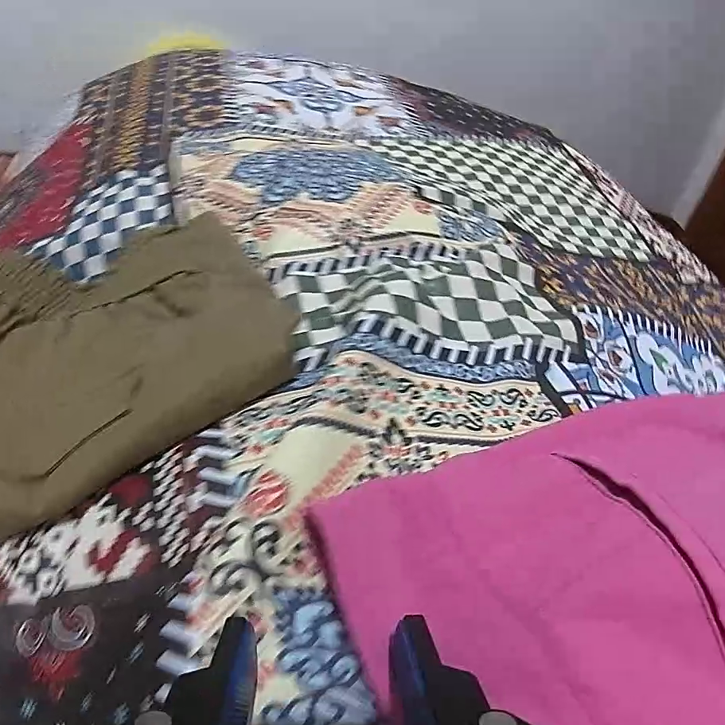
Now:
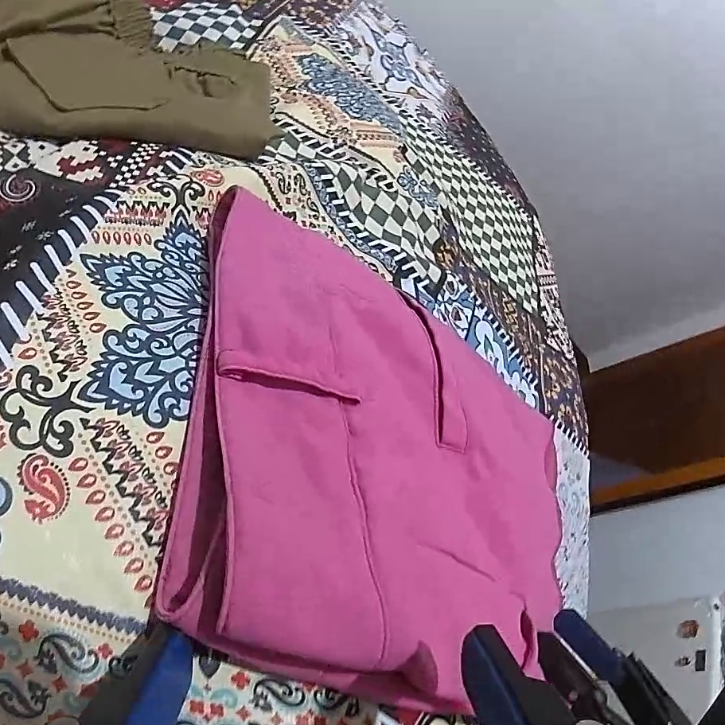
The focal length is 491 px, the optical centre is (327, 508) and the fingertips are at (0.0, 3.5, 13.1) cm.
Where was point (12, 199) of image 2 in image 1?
[76, 645]
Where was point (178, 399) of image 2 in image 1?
out of view
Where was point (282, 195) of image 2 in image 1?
[364, 416]
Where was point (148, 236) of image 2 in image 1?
[267, 650]
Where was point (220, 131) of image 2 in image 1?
[229, 374]
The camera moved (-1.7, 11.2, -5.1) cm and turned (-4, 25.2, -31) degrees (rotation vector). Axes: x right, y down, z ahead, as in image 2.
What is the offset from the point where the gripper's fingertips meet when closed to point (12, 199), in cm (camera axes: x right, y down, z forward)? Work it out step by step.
Match in image 1: (76, 645)
Lens distortion: too large to triangulate
Estimated depth ≈ 15.6 cm
Right of the camera ≈ -14.5 cm
Down from the camera ≈ -14.2 cm
Offset = (right, down, depth) - fingertips = (-14.5, -14.2, 15.6) - (0.0, 3.5, 13.1) = (-14.5, -17.7, 2.5) cm
Between the fingers? no
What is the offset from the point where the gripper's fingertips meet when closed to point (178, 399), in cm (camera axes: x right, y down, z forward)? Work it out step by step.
Match in image 1: out of view, so can't triangulate
Estimated depth ≈ 14.2 cm
Right of the camera ≈ -4.5 cm
Down from the camera ≈ -3.3 cm
Offset = (right, down, depth) - fingertips = (-4.5, -3.3, 14.2) - (0.0, 3.5, 13.1) = (-4.5, -6.8, 1.1) cm
Between the fingers? no
